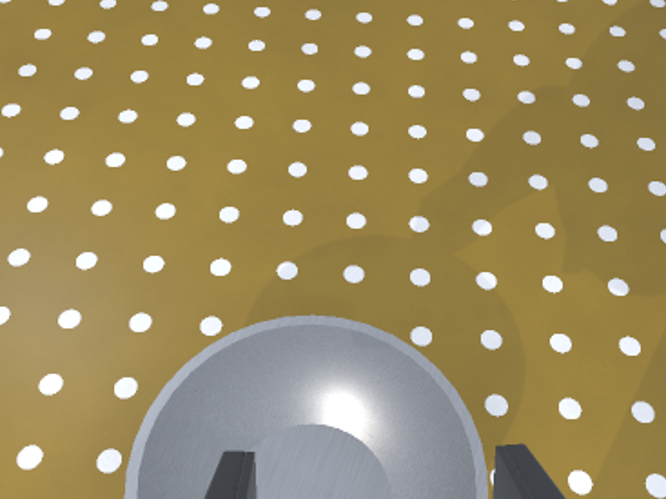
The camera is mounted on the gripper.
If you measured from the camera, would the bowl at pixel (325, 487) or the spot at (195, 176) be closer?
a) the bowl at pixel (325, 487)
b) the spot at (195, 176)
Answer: a
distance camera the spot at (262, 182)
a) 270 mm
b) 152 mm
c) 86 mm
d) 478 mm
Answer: a
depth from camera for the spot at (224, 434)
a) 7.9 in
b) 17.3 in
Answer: a
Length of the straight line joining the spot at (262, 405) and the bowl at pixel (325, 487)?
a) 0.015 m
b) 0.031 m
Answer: b
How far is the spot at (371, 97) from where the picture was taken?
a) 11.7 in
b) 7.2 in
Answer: a
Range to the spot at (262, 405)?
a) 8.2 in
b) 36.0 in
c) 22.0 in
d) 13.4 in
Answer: a
